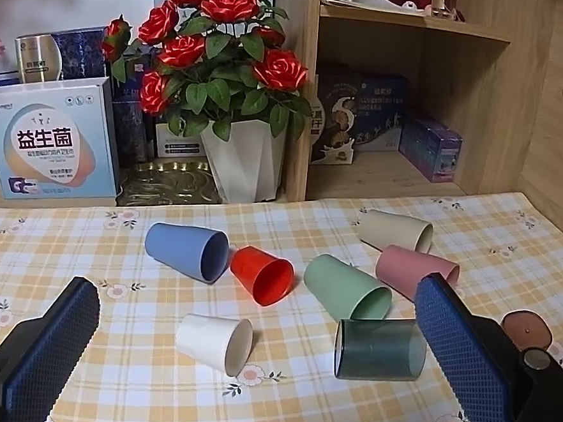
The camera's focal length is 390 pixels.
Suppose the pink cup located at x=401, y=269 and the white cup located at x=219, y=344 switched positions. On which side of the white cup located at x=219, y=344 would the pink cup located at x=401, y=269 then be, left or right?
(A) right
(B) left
B

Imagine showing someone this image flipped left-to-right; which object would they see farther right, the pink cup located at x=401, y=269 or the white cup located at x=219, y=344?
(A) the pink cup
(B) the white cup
B

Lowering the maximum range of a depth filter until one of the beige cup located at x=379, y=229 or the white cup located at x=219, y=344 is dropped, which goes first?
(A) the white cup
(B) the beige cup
B

